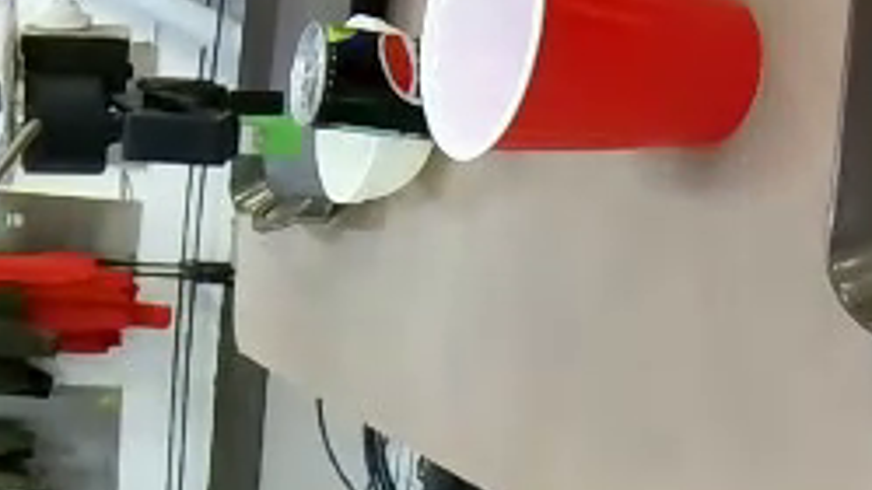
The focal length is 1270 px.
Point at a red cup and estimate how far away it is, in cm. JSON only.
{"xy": [569, 40], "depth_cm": 41.5}
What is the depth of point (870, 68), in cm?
38.6
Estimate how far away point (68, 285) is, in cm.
381.8
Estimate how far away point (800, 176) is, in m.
0.45
